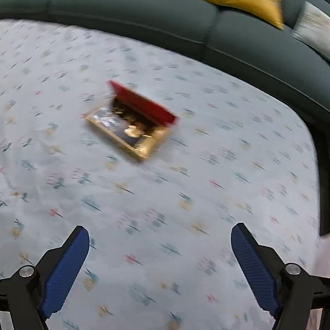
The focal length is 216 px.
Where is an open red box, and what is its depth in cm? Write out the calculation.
Pixel: (135, 122)
Edge pixels: (116, 143), (145, 97)
Size in pixels = sqrt((145 - 116)^2 + (143 - 97)^2) = 54 px
Real size ≈ 6.6 cm
Distance = focal length * real size / size in pixels = 216 * 6.6 / 54 = 26.4 cm
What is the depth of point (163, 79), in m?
0.34
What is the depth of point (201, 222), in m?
0.24
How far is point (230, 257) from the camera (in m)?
0.22
